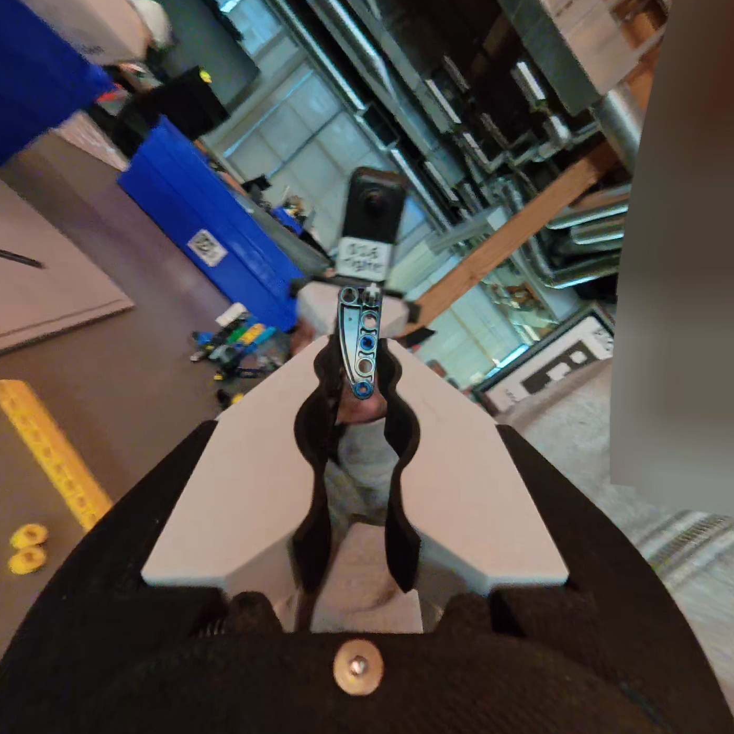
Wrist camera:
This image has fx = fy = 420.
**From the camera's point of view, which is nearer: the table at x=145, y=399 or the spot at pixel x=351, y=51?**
the table at x=145, y=399

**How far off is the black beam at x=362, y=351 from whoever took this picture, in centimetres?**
14.4 centimetres

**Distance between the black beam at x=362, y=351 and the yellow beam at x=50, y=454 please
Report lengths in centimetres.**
12.8 centimetres

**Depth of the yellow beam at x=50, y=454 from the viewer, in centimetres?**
16.2 centimetres

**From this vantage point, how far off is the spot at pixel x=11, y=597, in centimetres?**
11.9 centimetres

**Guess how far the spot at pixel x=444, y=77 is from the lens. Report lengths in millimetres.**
4362 millimetres

